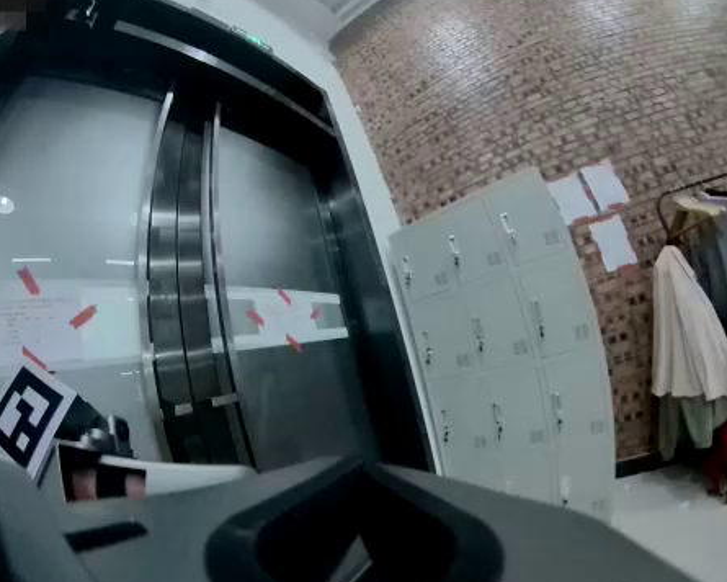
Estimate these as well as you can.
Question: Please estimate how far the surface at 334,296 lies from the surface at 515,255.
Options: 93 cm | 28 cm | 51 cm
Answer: 93 cm

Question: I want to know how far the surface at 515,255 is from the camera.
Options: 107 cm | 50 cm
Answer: 107 cm

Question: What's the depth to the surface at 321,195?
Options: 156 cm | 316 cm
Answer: 156 cm

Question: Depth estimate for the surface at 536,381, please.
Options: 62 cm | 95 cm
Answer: 95 cm

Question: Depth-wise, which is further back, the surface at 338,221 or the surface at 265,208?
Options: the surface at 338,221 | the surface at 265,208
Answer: the surface at 338,221

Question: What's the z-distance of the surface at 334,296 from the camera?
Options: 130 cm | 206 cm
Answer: 130 cm

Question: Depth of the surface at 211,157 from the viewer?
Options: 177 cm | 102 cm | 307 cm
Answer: 102 cm

